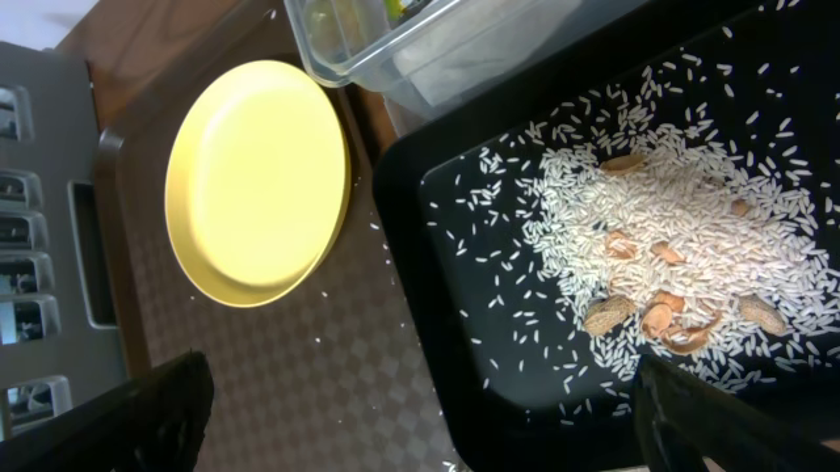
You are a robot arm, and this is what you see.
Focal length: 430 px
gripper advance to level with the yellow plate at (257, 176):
24.8 centimeters.
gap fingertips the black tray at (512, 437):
17.2 centimeters.
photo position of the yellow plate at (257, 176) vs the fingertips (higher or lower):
Higher.
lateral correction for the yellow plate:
Left.
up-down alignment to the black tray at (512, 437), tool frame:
Down 13.1 centimeters.
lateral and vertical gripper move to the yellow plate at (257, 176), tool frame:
Left 12.5 centimeters; down 2.5 centimeters.
